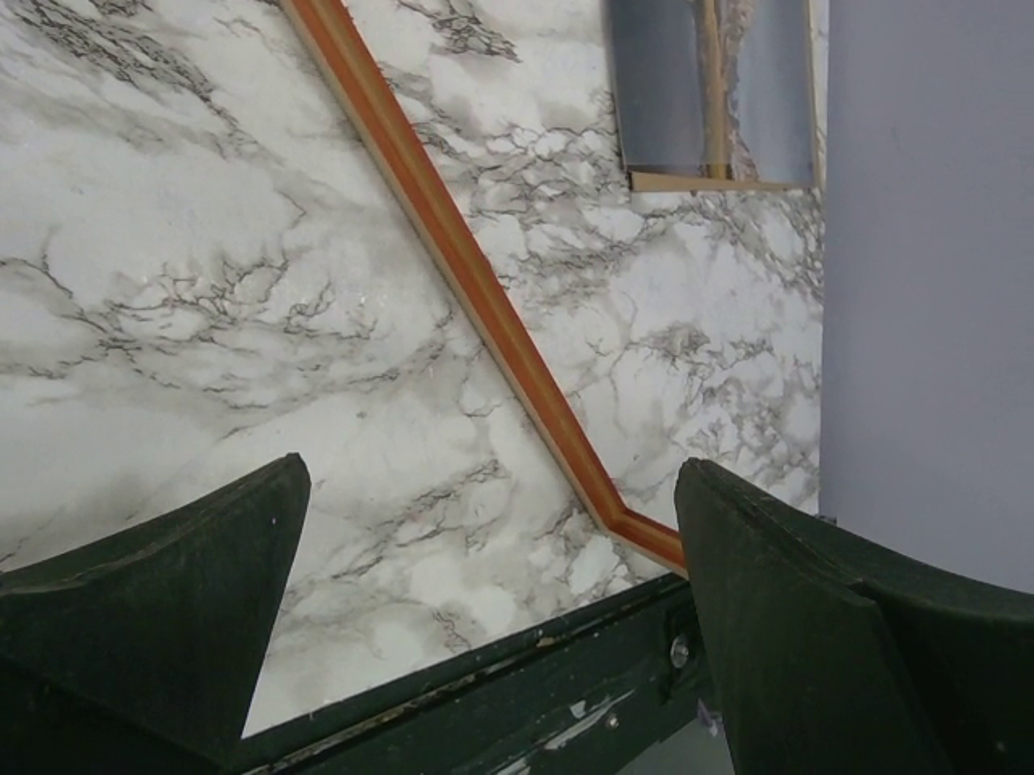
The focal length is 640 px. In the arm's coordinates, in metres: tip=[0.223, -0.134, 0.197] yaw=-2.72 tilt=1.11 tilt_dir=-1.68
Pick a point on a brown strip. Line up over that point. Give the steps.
Brown strip: at (325, 25)
Where the gripper would land: (207, 440)
Offset right in the picture ≈ 0.043 m
Offset up in the picture ≈ 0.193 m
Picture right, in the arm's axes = (cos(yaw), sin(yaw)) = (cos(-2.72), sin(-2.72)) = (-0.912, -0.409)
Picture up, in the arm's axes = (-sin(yaw), cos(yaw)) = (0.409, -0.912)
Move = offset right · picture right + offset up · picture up = 0.043 · (-0.912, -0.409) + 0.193 · (0.409, -0.912) = (0.040, -0.194) m
New position = tip + move = (0.223, -0.134) + (0.040, -0.194) = (0.263, -0.328) m
Length of the move = √(0.040² + (-0.194)²) = 0.198 m
Lined up before moving (within 0.02 m)? 0.198 ≥ 0.02, so no
